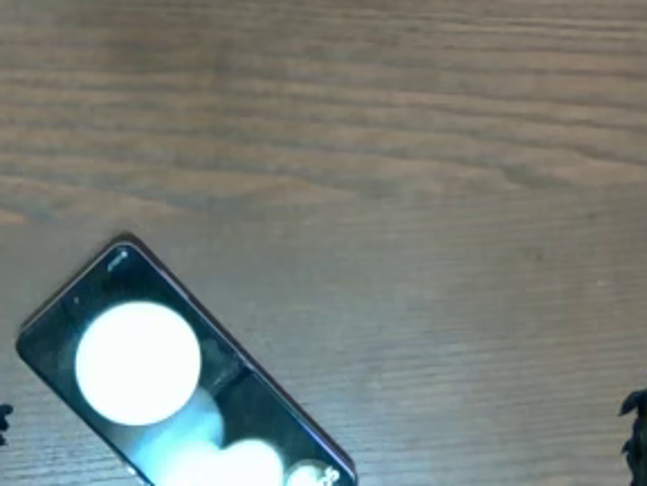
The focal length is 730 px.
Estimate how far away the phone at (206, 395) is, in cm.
32.4
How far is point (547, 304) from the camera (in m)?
0.38
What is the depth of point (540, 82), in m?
0.40
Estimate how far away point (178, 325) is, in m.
0.34
